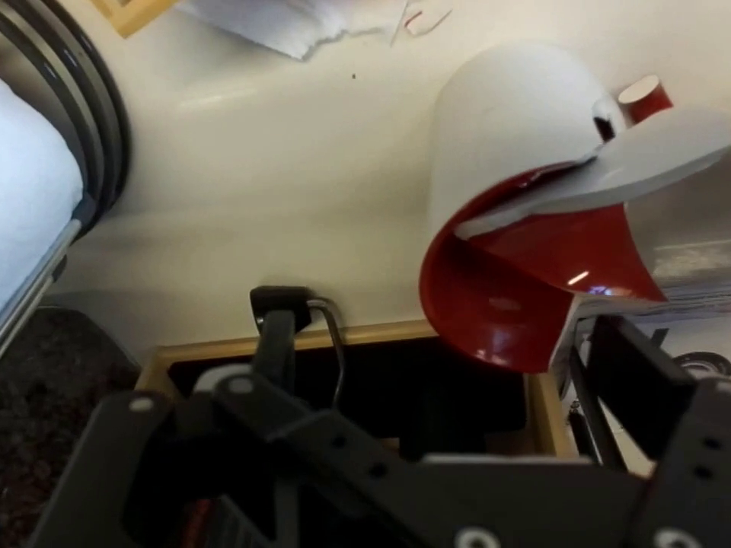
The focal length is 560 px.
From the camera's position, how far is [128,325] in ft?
1.235

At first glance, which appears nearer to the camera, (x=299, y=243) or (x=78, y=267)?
(x=299, y=243)

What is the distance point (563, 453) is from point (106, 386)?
0.899ft

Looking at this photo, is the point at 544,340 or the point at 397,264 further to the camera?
the point at 397,264

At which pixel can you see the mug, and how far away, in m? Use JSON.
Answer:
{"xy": [512, 106], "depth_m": 0.191}

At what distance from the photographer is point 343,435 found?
92 mm

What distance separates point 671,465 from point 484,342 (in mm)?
114

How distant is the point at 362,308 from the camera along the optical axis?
1.145 ft

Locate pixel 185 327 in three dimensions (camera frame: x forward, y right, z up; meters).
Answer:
(0.375, -0.123, -0.037)

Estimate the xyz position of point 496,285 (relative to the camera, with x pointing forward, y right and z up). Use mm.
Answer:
(206, 48, -4)

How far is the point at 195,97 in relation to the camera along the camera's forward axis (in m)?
0.260

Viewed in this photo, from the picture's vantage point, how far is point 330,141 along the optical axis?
0.893 ft

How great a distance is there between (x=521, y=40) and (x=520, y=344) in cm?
12.6

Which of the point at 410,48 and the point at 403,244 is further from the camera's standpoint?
the point at 403,244

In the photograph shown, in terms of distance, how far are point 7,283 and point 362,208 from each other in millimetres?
168

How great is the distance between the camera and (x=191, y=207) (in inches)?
12.00

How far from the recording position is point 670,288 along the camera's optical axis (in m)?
0.321

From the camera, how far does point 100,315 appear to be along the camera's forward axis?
1.217 feet
